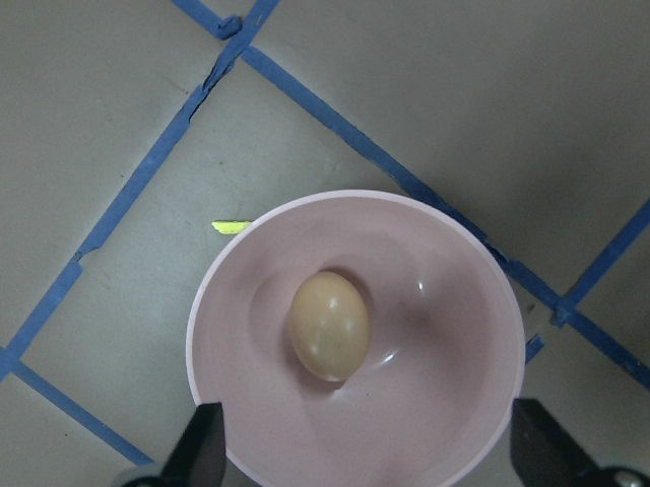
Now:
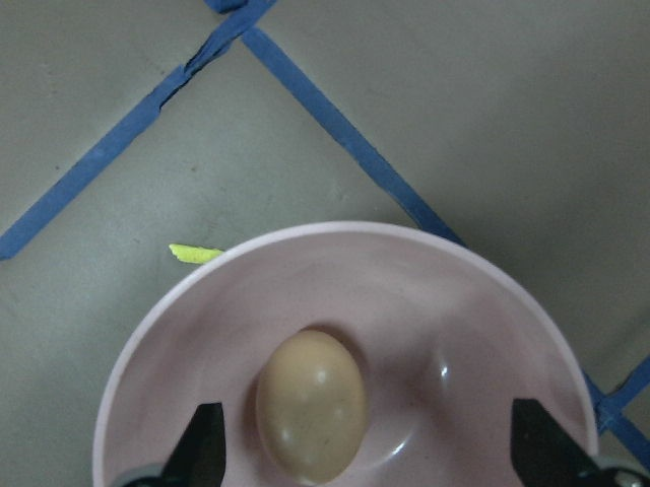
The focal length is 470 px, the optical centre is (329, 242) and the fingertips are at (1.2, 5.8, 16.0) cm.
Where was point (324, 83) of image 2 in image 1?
[309, 82]
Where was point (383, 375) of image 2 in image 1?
[381, 300]
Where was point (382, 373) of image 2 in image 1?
[380, 298]
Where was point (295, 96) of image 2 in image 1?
[288, 96]
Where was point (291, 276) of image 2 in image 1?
[304, 234]
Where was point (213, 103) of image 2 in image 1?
[228, 111]
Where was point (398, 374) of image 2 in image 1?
[393, 298]
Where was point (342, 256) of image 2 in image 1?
[336, 214]
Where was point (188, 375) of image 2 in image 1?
[241, 314]
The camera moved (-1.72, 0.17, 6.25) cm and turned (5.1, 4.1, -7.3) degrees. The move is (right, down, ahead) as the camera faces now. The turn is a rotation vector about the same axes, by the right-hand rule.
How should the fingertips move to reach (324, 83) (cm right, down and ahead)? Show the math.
Match in image 1: (309, 82)
Lens distortion: small
With the camera's turn undone = (309, 82) rotated by (-5.1, -4.1, 7.3) degrees = (294, 123)
Parallax in y = 123 - 83 = 40 px
Pixels from centre = 123 - 242 = -119 px
Depth = (focal length * move down - pixels from centre * move ahead) / parallax = (470 * 0.17 - (-119) * 6.25) / 40 = (79.9 - (-743.75)) / 40 = 823.65 / 40 = 20.6 cm
Right of the camera = (x - centre x) * depth / focal length = (324 - 329) * 20.6 / 470 = -0.2 cm
Down from the camera = (y - centre y) * depth / focal length = (83 - 242) * 20.6 / 470 = -7.0 cm
From the fingertips = (right, down, depth) - fingertips = (-0.2, -7.0, 20.6) - (1.2, 5.8, 16.0) = (-1.4, -12.8, 4.6) cm
Is that point where the fingertips would close? no
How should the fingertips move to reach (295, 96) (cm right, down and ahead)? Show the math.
Match in image 1: (288, 96)
Lens distortion: small
With the camera's turn undone = (288, 96) rotated by (-5.1, -4.1, 7.3) degrees = (271, 134)
Parallax in y = 134 - 96 = 38 px
Pixels from centre = 134 - 242 = -108 px
Depth = (focal length * move down - pixels from centre * move ahead) / parallax = (470 * 0.17 - (-108) * 6.25) / 38 = (79.9 - (-675)) / 38 = 754.9 / 38 = 19.9 cm
Right of the camera = (x - centre x) * depth / focal length = (295 - 329) * 19.9 / 470 = -1.4 cm
Down from the camera = (y - centre y) * depth / focal length = (96 - 242) * 19.9 / 470 = -6.2 cm
From the fingertips = (right, down, depth) - fingertips = (-1.4, -6.2, 19.9) - (1.2, 5.8, 16.0) = (-2.6, -12.0, 3.9) cm
Is that point where the fingertips would close? no
